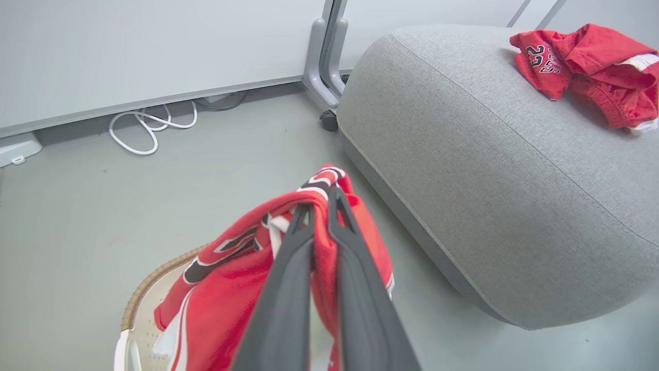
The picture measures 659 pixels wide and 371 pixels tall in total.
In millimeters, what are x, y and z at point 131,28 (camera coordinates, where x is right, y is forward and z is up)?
(-369, 444, 277)

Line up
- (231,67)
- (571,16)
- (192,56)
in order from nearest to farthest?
(192,56) → (231,67) → (571,16)

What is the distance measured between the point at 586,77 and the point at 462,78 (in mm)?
168

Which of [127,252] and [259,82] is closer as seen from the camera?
[127,252]

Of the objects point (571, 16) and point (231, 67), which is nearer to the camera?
point (231, 67)

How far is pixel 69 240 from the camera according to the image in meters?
0.418

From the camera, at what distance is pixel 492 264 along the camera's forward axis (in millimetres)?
367

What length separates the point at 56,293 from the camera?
0.368 metres

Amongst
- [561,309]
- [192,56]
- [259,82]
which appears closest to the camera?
[561,309]

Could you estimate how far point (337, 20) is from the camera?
2.263 feet

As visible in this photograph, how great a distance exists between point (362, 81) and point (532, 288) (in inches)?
17.14

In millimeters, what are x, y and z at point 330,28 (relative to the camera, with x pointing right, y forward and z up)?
(3, 705, 424)

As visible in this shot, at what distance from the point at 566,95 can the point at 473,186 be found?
20.7cm

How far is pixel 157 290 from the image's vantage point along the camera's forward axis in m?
0.292

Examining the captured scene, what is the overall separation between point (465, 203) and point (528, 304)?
164 mm

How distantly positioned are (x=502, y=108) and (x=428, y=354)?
0.428m

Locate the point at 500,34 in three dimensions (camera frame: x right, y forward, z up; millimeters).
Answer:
(370, 529, 311)

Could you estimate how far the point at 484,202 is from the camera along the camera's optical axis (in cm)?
35.6

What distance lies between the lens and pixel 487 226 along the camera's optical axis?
0.360 meters

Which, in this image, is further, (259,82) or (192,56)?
(259,82)

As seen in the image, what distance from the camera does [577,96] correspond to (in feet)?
1.192

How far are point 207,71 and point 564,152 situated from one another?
2.262 ft

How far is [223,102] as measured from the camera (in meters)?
0.715
